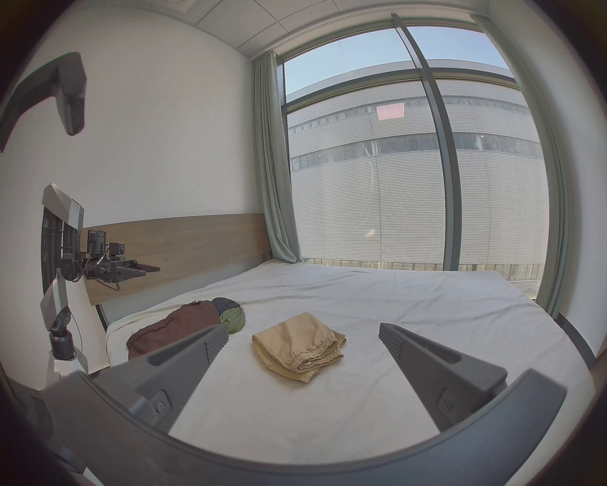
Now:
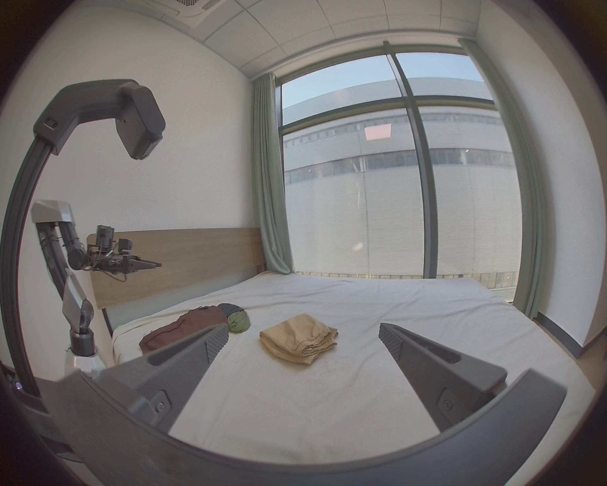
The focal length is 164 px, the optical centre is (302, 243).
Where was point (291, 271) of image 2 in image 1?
[298, 260]
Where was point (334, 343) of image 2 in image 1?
[340, 355]
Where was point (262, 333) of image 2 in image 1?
[254, 337]
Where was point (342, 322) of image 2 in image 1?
[351, 324]
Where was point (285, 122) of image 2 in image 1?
[288, 100]
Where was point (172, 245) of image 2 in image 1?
[166, 235]
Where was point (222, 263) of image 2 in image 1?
[222, 252]
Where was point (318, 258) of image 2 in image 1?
[327, 245]
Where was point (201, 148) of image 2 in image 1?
[197, 130]
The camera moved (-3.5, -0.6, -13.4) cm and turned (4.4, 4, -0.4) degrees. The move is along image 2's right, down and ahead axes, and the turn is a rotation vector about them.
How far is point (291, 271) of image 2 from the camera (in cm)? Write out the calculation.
In image 1: (298, 260)
Lens distortion: small
Corrected for the turn = (298, 260) rotated by (-4.4, -4, 0.4) degrees = (286, 273)
Parallax in x = 286 − 291 = -5 px, too small to triangulate
Depth ≈ 165.5 cm
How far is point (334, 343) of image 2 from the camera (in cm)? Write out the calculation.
In image 1: (340, 355)
Lens distortion: too large to triangulate
Depth ≈ 51.7 cm
